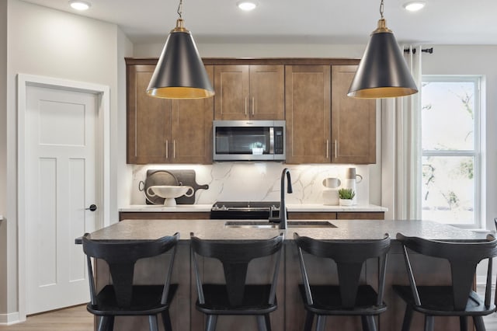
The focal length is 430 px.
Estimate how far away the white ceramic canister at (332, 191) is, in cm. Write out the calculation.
Endpoints: (331, 177), (331, 205)
Real size ≈ 30.4 cm
Size in the image = 205 − 177 = 28 px
Distance from the camera = focal length × real size ÷ size in the image = 430 × 30.4 ÷ 28 = 466.9 cm
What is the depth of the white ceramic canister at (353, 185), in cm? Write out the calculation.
Endpoints: (355, 167), (352, 203)
Real size ≈ 38.5 cm
Size in the image = √((355 − 352)² + (203 − 167)²) = 36 px
Distance from the camera = focal length × real size ÷ size in the image = 430 × 38.5 ÷ 36 = 459.9 cm
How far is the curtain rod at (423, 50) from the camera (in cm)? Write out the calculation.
Endpoints: (403, 51), (433, 50)
Real size ≈ 32.7 cm
Size in the image = √((433 − 403)² + (51 − 50)²) = 30 px
Distance from the camera = focal length × real size ÷ size in the image = 430 × 32.7 ÷ 30 = 468.7 cm
